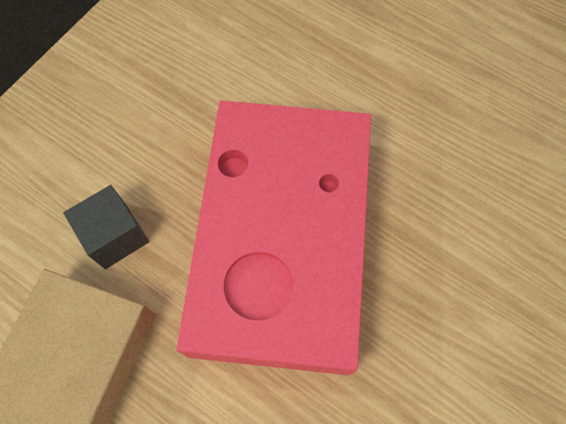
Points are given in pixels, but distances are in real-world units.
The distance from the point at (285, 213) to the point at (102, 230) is 11 centimeters.
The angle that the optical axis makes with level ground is 69 deg.
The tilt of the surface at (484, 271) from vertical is 90 deg.
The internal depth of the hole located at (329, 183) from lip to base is 1 centimeter.
